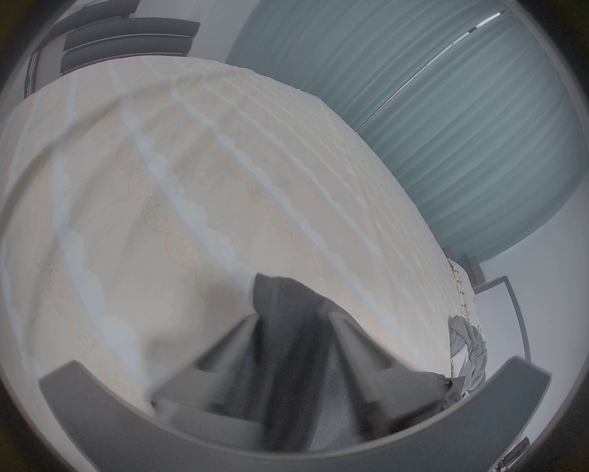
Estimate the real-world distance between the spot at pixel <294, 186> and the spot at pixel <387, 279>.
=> Best guess: 17.5 cm.
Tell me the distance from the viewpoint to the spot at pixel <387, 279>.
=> Looks like 19.7 cm.
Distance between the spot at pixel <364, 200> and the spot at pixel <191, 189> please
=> Roughly 27.1 cm in a straight line.
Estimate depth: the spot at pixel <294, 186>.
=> About 17.1 cm from the camera.
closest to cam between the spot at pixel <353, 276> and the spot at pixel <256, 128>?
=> The spot at pixel <353, 276> is nearer the lens.
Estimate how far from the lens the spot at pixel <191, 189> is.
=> Around 10.1 cm.
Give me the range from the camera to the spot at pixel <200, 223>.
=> It's roughly 9.5 cm from the lens.
